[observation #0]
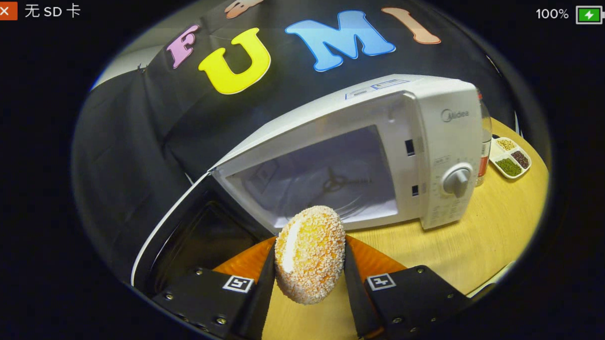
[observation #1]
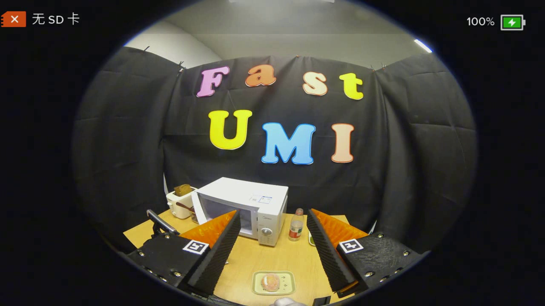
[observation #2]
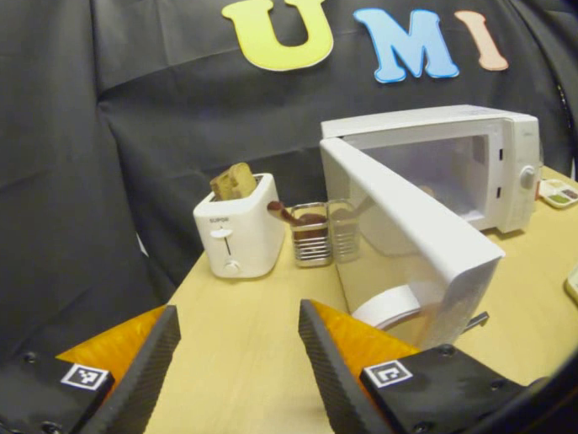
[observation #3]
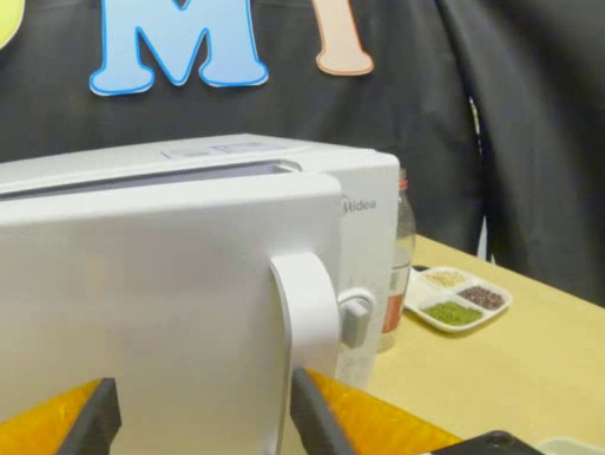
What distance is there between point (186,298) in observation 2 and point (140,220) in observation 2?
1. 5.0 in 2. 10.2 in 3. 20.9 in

3

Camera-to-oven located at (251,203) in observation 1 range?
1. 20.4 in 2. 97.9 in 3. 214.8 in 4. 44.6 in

1

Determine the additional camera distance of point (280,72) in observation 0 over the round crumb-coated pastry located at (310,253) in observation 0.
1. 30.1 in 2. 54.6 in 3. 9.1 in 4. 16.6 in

4

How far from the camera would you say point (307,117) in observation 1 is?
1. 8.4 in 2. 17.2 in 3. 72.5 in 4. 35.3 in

4

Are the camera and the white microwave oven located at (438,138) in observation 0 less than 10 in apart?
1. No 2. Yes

2

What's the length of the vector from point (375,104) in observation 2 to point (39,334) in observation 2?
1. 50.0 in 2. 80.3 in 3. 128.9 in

1

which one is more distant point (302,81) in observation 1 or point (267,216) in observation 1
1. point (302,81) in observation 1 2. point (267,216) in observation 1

1

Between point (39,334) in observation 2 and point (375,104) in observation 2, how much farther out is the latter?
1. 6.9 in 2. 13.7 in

2

